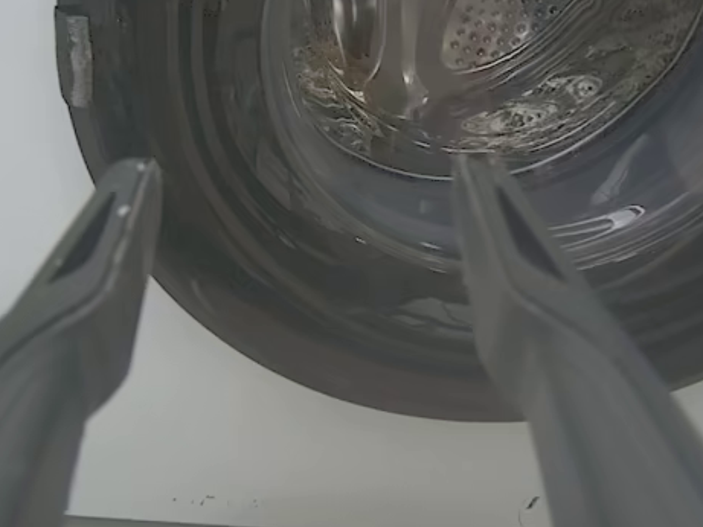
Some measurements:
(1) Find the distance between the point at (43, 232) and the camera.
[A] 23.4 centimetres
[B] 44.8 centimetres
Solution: B
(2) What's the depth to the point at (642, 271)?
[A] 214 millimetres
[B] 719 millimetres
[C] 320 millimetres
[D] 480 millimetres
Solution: D
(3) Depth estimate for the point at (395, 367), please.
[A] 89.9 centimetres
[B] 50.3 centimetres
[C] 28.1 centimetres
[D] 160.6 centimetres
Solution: B
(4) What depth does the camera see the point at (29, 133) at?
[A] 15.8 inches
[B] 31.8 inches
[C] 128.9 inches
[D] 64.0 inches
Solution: A
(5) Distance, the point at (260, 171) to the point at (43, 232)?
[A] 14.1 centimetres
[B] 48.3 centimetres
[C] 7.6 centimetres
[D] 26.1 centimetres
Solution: A
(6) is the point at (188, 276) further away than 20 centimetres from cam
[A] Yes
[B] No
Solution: A
